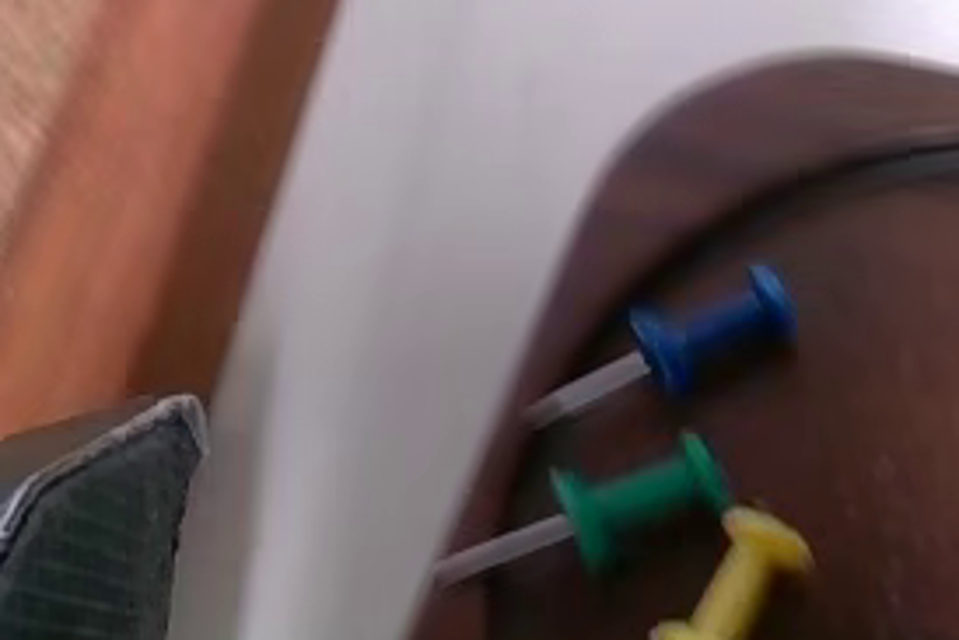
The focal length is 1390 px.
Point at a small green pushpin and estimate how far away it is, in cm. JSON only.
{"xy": [600, 515], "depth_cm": 11.2}
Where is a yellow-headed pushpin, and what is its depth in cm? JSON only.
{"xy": [764, 543], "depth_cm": 10.9}
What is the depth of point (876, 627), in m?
0.108
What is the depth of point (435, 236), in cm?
13.6
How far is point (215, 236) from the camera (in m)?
0.130
